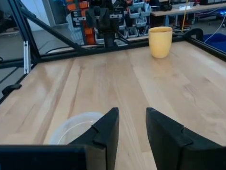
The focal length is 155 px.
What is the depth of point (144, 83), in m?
0.456
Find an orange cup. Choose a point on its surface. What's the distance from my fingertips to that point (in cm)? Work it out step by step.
Where the fingertips would meet: at (131, 113), depth ≈ 10.9 cm
Orange cup: at (159, 41), depth ≈ 55.9 cm
Forward = object depth − fingertip depth = 55.9 − 10.9 = 45.0 cm
Right of the fingertips ≈ 14.5 cm
Down from the fingertips ≈ -18.4 cm
Distance = √(forward² + right² + down²) = √(45.0² + 14.5² + (-18.4)²) = 50.7 cm
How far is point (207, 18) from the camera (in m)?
4.091
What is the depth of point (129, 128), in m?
0.322
